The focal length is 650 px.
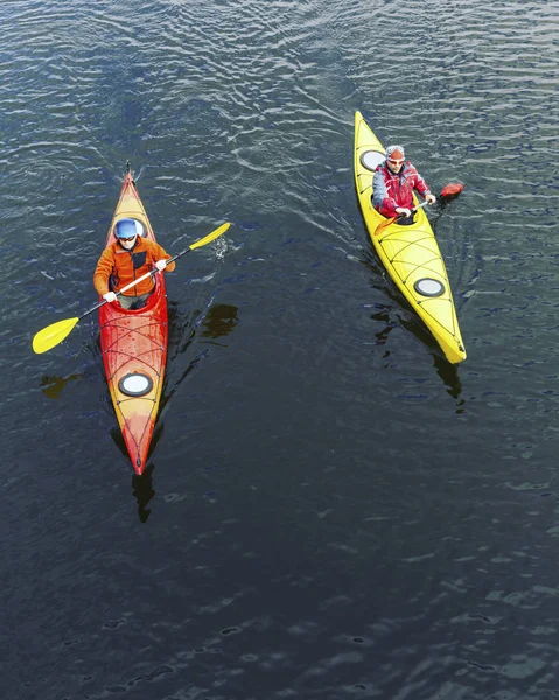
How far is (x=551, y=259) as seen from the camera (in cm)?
1222

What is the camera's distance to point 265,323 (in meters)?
11.5

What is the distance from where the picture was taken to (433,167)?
14.4 m

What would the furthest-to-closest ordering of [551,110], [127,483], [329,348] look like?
[551,110] → [329,348] → [127,483]

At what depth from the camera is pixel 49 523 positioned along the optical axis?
8.73 metres

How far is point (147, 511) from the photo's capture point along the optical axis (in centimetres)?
884

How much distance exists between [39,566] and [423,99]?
1390 centimetres

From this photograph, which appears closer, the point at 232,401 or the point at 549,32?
the point at 232,401

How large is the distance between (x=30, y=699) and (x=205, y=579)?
2280 mm

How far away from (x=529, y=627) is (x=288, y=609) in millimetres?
2833

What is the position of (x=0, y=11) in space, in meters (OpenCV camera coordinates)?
(-9.29, -11.30, 21.66)

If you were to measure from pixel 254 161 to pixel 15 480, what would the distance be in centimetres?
914

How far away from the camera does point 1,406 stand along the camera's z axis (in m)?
10.3

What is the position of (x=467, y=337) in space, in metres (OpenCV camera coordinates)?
(3.18, -0.21, 11.00)

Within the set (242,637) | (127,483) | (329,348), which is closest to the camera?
(242,637)

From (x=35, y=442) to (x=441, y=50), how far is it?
1519cm

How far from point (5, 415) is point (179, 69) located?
12084mm

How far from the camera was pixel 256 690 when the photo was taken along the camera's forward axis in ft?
23.7

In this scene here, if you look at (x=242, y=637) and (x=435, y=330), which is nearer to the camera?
(x=242, y=637)

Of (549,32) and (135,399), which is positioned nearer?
(135,399)

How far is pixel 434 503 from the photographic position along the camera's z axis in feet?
28.8

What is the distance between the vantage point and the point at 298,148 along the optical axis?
1542cm

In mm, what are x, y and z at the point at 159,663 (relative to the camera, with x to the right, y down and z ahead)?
(-1374, 3582, 7430)
